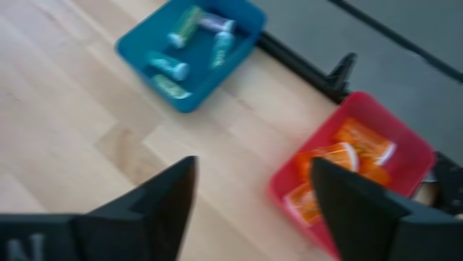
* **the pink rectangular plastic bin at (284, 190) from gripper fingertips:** 22.6cm
